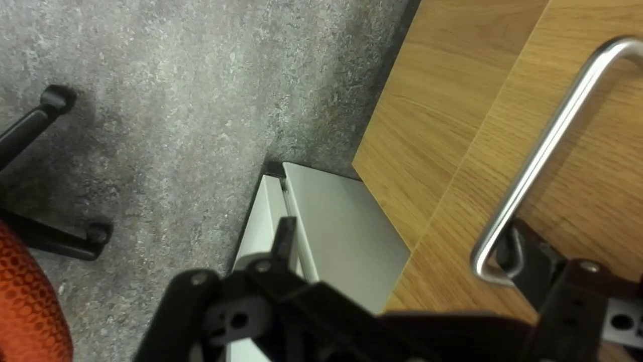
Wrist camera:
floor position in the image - (176, 101)
